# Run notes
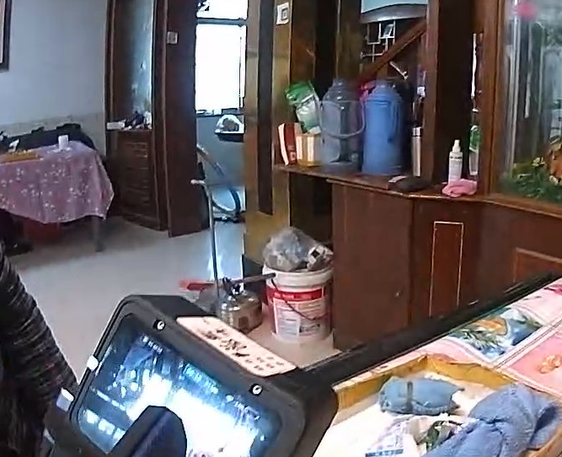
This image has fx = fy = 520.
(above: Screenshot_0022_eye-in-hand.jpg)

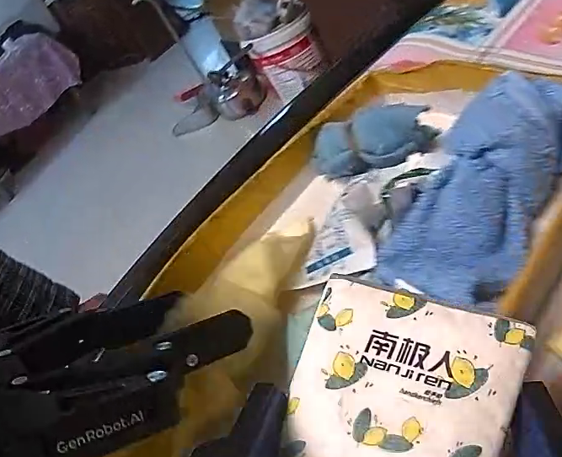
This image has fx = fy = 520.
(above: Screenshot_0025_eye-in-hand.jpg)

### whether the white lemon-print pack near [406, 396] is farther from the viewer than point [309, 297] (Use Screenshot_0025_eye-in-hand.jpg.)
No

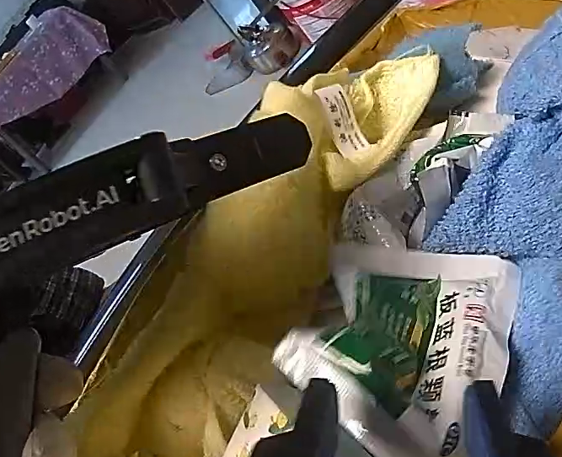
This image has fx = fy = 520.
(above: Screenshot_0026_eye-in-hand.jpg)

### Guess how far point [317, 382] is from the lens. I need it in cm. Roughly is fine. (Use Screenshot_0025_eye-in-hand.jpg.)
12 cm

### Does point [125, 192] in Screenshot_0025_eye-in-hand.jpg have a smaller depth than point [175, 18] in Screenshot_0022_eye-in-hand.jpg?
Yes

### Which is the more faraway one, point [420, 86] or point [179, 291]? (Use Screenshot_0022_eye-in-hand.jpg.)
Point [179, 291]

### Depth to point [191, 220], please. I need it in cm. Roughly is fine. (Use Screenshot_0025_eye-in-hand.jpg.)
41 cm

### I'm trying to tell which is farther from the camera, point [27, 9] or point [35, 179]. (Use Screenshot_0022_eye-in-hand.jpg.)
Point [27, 9]

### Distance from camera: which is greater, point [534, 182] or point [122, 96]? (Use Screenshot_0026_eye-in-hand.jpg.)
Point [122, 96]

